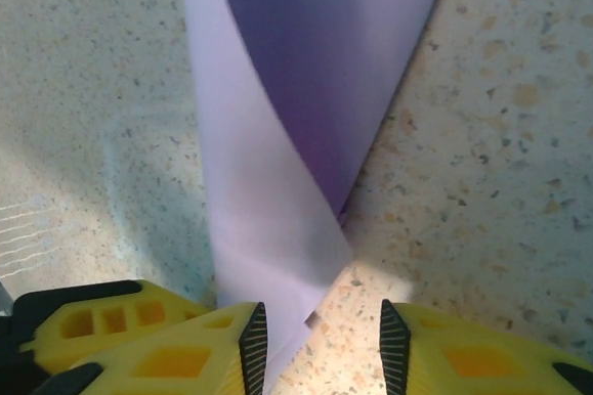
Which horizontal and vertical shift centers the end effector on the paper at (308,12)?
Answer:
Left 0.4 cm and up 6.4 cm.
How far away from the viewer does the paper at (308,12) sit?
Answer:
About 9.5 cm.
